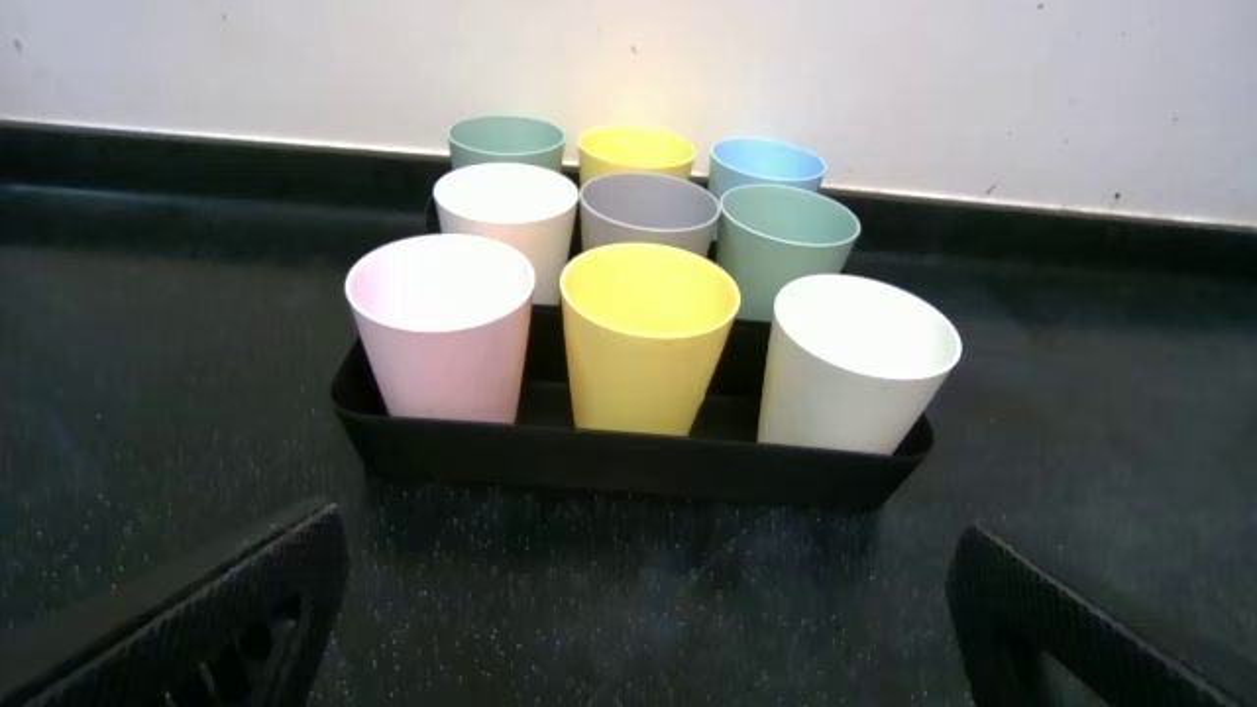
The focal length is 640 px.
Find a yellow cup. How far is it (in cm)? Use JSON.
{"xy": [649, 336], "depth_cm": 24.3}
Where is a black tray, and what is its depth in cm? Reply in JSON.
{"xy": [629, 472], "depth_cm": 28.2}
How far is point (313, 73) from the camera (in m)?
0.454
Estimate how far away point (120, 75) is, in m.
0.452
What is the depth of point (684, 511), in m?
0.291
